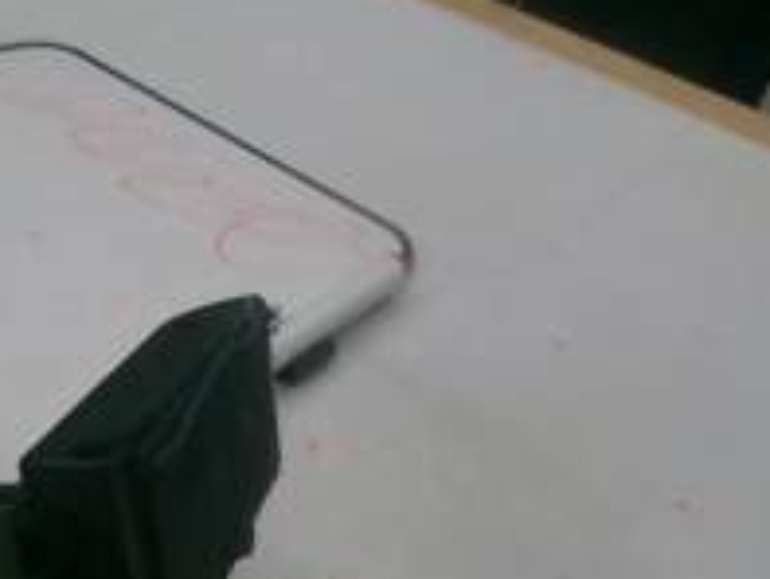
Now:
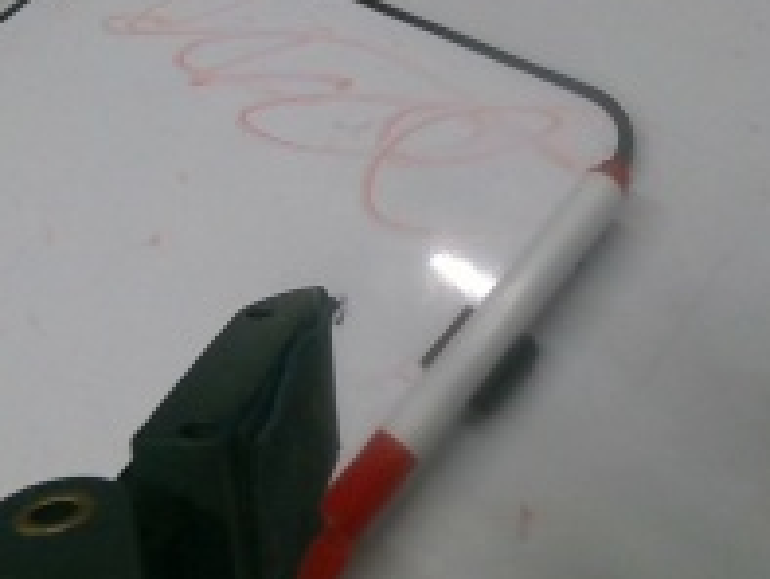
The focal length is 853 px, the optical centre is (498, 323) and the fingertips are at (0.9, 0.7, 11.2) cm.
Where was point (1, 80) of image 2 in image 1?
out of view
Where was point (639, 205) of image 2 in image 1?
[410, 291]
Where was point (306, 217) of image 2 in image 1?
[168, 247]
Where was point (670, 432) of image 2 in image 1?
[420, 414]
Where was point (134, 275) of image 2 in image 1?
[13, 255]
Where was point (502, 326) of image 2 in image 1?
[311, 329]
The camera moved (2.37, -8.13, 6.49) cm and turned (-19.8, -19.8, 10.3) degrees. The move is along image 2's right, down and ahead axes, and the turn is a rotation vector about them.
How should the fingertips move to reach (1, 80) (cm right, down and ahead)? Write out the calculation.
Same point in image 1: out of view, so can't triangulate
Depth ≈ 25.0 cm
Right of the camera ≈ -14.7 cm
Down from the camera ≈ -7.2 cm
From the fingertips = (right, down, depth) − fingertips = (-14.7, -7.2, 25.0) − (0.9, 0.7, 11.2) = (-15.6, -7.9, 13.8) cm
Is that point where the fingertips would close? no
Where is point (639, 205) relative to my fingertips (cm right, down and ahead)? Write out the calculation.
Same point in image 1: (410, 291)
Lens distortion: small
With the camera's turn undone = (410, 291) rotated by (19.8, 19.8, -10.3) degrees = (682, -37)
Disparity in y = -37 − 205 = -242 px
Pixels from centre = -37 − 323 = -360 px
Depth = (focal length × move down − pixels from centre × move ahead) / disparity = (853 × (-8.13) − (-360) × 6.49) / (-242) = (-6934.89 − (-2336.4)) / (-242) = -4598.49 / (-242) = 19.0 cm
Right of the camera = (x − centre x) × depth / focal length = (639 − 498) × 19.0 / 853 = 3.1 cm
Down from the camera = (y − centre y) × depth / focal length = (205 − 323) × 19.0 / 853 = -2.6 cm
From the fingertips = (right, down, depth) − fingertips = (3.1, -2.6, 19.0) − (0.9, 0.7, 11.2) = (2.2, -3.3, 7.8) cm
Is that point where the fingertips would close? no
